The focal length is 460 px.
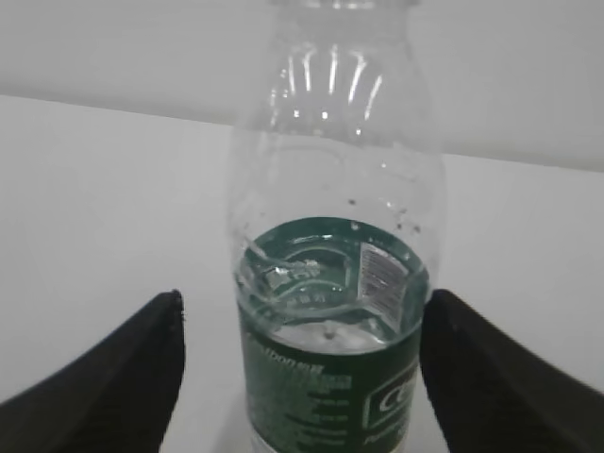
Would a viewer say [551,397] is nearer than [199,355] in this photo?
Yes

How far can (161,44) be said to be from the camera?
41.4 centimetres

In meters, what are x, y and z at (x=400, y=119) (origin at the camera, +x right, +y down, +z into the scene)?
(0.082, -0.076, 0.395)

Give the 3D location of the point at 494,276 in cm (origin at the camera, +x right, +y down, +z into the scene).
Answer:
(10.4, 3.7, 25.4)

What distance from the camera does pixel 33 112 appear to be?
0.437 meters

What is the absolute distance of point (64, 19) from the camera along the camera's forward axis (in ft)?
1.390

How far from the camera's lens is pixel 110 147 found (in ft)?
1.249

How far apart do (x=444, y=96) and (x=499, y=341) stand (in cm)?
31.7

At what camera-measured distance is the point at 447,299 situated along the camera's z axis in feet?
0.349

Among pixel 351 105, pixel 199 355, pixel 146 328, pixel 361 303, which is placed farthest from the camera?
pixel 351 105

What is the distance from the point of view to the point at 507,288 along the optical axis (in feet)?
0.809

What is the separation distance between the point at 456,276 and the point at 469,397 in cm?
17.2

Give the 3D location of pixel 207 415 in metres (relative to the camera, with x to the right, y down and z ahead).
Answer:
(-0.039, 0.083, 0.186)

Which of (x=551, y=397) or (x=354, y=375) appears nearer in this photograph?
(x=551, y=397)

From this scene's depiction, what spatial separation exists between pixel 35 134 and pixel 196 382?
12.02 inches

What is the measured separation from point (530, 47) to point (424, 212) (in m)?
0.150

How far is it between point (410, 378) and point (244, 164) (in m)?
0.253

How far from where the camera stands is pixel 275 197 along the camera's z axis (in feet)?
1.051

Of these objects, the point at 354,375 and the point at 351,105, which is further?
the point at 351,105

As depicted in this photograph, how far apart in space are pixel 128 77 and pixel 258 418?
0.383 metres

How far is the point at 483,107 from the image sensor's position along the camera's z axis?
1.217 feet

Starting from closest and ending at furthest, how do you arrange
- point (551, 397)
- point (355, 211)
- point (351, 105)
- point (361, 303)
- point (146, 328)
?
point (551, 397) < point (146, 328) < point (361, 303) < point (355, 211) < point (351, 105)

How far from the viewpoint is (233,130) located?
16.15 inches
